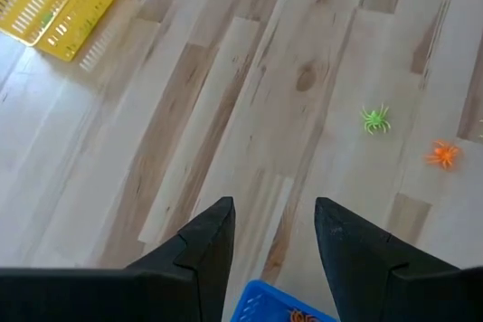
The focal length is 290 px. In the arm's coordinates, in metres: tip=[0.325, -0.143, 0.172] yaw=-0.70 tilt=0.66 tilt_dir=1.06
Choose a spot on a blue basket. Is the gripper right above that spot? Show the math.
Blue basket: at (266, 305)
Spot straight below the gripper: (290, 235)
Offset right in the image ≈ -0.023 m
Offset up in the image ≈ -0.061 m
Image right, in the arm's axes = (cos(yaw), sin(yaw)) = (cos(-0.70), sin(-0.70)) = (0.765, -0.644)
Image up, in the arm's axes = (-sin(yaw), cos(yaw)) = (0.644, 0.765)
Move = offset right × image right + offset up × image up = -0.023 × (0.765, -0.644) + (-0.061) × (0.644, 0.765) = (-0.057, -0.032) m
New position = tip + move = (0.325, -0.143) + (-0.057, -0.032) = (0.268, -0.175) m
Length of the move = √((-0.057)² + (-0.032)²) = 0.065 m
Lined up (within 0.02 m)? 0.065 ≥ 0.02, so no
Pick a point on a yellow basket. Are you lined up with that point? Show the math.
Yellow basket: at (52, 22)
Spot straight below the gripper: (290, 235)
Offset right in the image ≈ -0.249 m
Offset up in the image ≈ 0.228 m
Image right, in the arm's axes = (cos(yaw), sin(yaw)) = (cos(-0.70), sin(-0.70)) = (0.765, -0.644)
Image up, in the arm's axes = (-sin(yaw), cos(yaw)) = (0.644, 0.765)
Move = offset right × image right + offset up × image up = -0.249 × (0.765, -0.644) + 0.228 × (0.644, 0.765) = (-0.044, 0.335) m
New position = tip + move = (0.325, -0.143) + (-0.044, 0.335) = (0.281, 0.192) m
Length of the move = √((-0.044)² + 0.335²) = 0.338 m
Lined up (within 0.02 m)? 0.338 ≥ 0.02, so no
